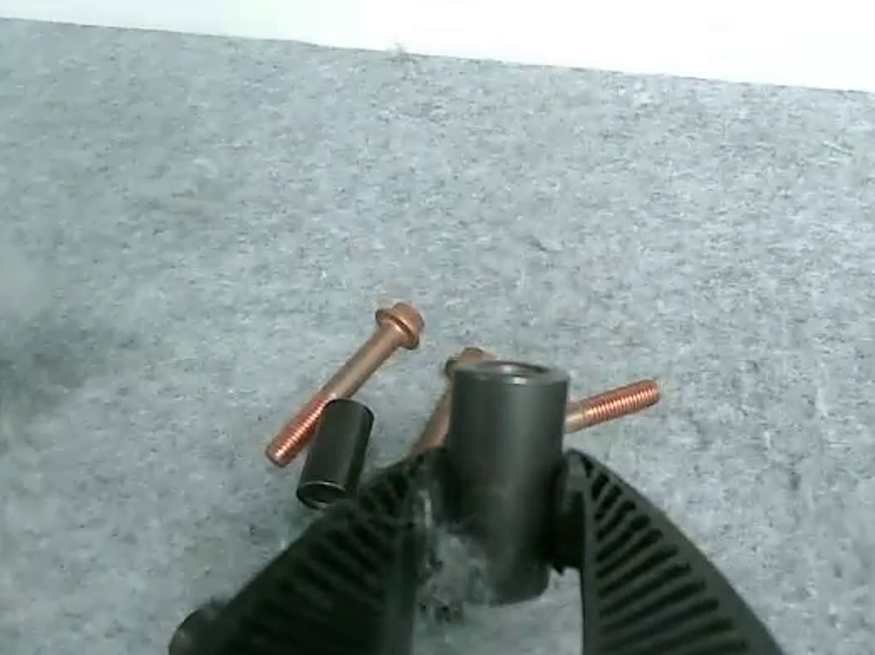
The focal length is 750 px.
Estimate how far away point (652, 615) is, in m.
0.090
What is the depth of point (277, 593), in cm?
8.9
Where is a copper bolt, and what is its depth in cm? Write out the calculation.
Pixel: (398, 330)
Edges: (266, 448), (417, 310)
Size in the image = √((417 − 266)² + (448 − 310)²) = 205 px
Real size ≈ 7.3 cm
Distance = focal length × real size / size in the image = 750 × 7.3 / 205 = 26.7 cm
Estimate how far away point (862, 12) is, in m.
0.404
